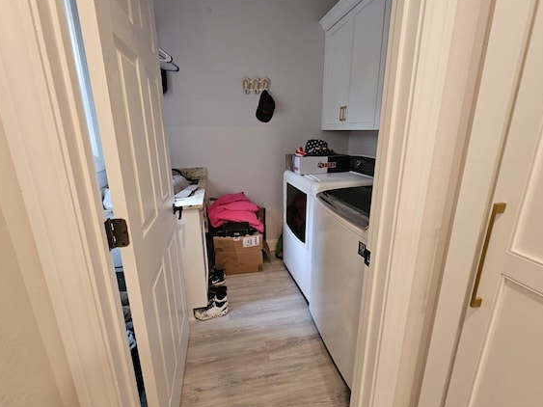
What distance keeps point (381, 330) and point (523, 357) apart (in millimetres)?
340

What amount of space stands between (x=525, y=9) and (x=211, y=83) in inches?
88.9

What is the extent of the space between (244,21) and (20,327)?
8.63ft

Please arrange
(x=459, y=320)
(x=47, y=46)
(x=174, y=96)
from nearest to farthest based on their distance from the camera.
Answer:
1. (x=47, y=46)
2. (x=459, y=320)
3. (x=174, y=96)

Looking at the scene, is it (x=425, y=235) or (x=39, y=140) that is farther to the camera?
(x=425, y=235)

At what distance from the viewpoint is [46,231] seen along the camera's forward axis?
22.3 inches

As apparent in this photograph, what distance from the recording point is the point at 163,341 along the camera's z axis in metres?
1.06

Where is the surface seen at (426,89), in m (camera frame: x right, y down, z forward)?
(0.39, -0.29, 0.65)

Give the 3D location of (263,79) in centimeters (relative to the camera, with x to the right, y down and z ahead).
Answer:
(-7, -119, 250)

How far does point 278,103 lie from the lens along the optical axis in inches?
102

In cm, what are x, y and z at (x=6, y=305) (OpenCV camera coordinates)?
(-52, 20, 51)

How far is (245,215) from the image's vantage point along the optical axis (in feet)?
7.71

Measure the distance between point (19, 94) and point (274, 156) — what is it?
90.1 inches

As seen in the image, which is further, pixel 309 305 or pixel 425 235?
pixel 309 305

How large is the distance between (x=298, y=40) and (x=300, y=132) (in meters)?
0.84

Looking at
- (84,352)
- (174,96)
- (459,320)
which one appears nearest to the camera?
(84,352)

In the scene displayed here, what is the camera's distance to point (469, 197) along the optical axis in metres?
0.71

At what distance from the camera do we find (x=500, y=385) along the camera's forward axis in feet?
2.34

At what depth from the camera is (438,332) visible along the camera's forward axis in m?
0.84

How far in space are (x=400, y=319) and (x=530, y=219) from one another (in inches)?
17.9

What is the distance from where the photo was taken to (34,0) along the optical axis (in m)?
0.46

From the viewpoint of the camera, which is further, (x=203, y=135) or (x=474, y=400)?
(x=203, y=135)

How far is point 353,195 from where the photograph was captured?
1.48 m
